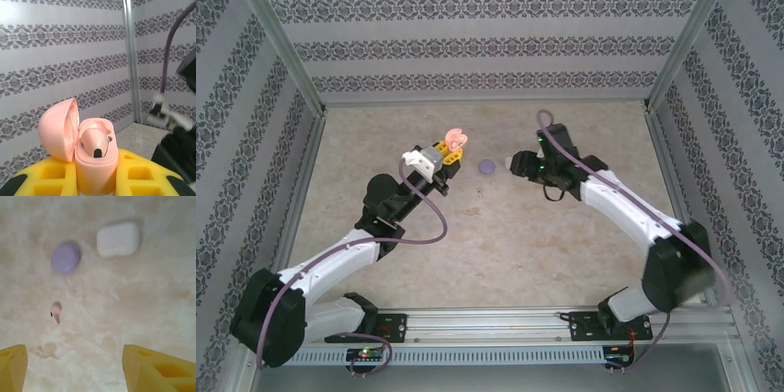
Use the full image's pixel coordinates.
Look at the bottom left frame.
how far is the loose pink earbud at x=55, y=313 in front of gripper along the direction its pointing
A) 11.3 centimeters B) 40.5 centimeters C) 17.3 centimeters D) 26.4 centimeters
C)
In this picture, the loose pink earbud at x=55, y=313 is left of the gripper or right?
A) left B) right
A)
